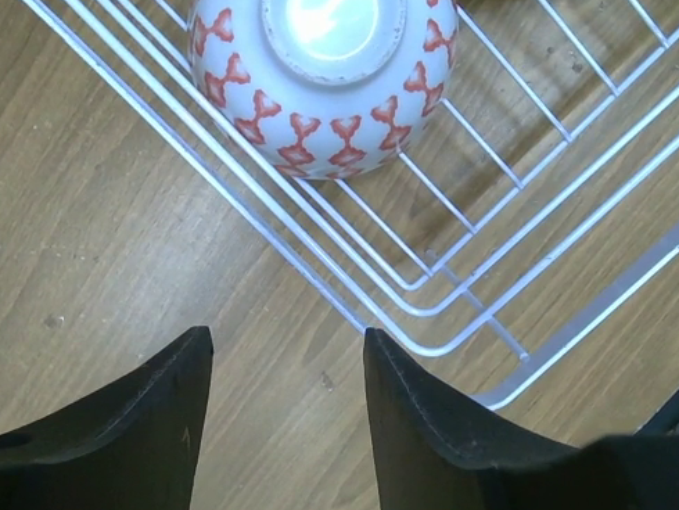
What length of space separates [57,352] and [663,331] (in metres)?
0.335

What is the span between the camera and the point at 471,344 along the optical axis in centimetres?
30.1

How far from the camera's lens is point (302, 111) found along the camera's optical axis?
20.0 centimetres

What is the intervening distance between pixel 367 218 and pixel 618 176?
131 millimetres

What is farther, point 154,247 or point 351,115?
point 154,247

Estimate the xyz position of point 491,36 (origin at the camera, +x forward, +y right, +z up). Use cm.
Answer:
(27.1, 7.4, 10.7)

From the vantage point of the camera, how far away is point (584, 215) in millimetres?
291

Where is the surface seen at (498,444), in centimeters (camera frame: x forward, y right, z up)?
(7.2, 2.1, -2.5)

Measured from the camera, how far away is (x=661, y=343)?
30.7 cm

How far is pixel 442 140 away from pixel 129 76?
0.159 m

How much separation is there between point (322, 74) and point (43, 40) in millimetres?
161

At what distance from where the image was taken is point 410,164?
27.2cm

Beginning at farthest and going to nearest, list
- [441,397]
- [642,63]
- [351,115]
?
[642,63]
[351,115]
[441,397]

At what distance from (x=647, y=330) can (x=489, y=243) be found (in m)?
0.104

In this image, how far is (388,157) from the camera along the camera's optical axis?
230mm

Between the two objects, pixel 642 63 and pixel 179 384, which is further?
pixel 642 63

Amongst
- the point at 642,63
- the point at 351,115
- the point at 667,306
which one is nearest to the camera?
the point at 351,115

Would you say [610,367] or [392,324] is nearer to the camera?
[392,324]

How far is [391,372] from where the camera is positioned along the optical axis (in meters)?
0.108

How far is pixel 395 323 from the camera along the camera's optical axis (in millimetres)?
295

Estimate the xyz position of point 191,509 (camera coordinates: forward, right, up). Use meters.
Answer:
(0.312, -0.088, -0.151)

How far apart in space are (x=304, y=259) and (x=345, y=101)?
0.107 metres

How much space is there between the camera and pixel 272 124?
0.675ft
